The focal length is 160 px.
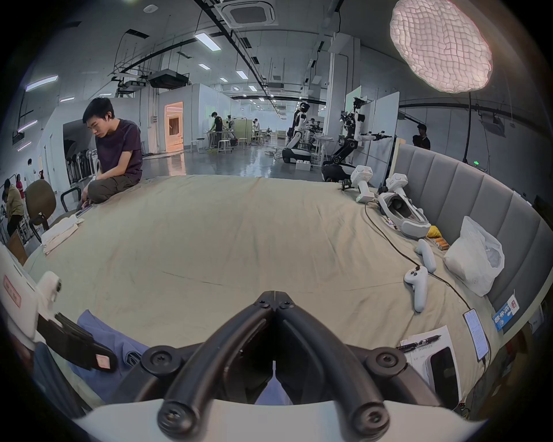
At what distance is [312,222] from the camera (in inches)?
21.21

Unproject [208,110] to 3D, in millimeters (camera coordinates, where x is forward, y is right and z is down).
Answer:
(5455, -2879, -4657)

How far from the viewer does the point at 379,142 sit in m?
2.329

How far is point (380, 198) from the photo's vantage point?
0.657 m

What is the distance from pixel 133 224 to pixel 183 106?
7.332m

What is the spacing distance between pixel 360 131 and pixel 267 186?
6.975 ft

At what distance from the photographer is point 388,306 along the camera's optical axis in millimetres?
263

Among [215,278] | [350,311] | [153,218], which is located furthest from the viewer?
[153,218]

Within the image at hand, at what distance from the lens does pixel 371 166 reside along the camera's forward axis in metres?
2.716

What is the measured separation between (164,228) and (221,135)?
6307mm

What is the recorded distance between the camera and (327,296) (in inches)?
11.56

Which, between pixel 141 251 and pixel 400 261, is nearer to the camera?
pixel 141 251

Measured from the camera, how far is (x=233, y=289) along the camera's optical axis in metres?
0.294

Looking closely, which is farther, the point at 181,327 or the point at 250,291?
the point at 250,291

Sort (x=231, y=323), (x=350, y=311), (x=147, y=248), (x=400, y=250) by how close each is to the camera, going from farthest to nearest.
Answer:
(x=400, y=250) → (x=147, y=248) → (x=350, y=311) → (x=231, y=323)

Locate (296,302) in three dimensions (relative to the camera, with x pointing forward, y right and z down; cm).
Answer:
(28.0, 3.8, 15.2)

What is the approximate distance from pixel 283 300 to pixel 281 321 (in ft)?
0.053

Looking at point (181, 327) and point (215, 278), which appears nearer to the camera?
point (181, 327)

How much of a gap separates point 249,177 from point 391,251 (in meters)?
0.815

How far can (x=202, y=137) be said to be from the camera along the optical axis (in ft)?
18.484

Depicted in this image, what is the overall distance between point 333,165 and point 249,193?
208.9cm

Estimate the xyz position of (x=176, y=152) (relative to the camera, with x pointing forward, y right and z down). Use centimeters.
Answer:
(524.2, -390.3, -267.2)

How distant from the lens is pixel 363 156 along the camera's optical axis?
10.075 feet
